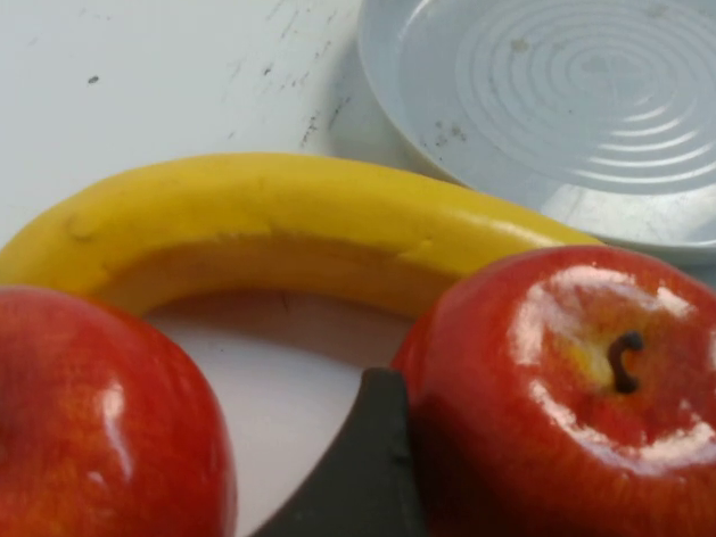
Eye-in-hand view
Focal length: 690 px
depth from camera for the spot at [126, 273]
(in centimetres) Depth: 17.5 centimetres.
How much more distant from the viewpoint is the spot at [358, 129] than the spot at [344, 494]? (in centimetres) I'd say 16.2 centimetres.
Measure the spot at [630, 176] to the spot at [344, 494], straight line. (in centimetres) 17.5 centimetres or so.
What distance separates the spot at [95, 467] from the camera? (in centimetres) That's 10.0 centimetres.
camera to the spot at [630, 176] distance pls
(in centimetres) About 21.6 centimetres.
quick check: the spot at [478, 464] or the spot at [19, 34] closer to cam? Should be the spot at [478, 464].
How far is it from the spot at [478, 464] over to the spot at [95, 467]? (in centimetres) Somewhere around 5.5 centimetres.
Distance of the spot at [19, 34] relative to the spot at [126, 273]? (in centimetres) 14.9 centimetres
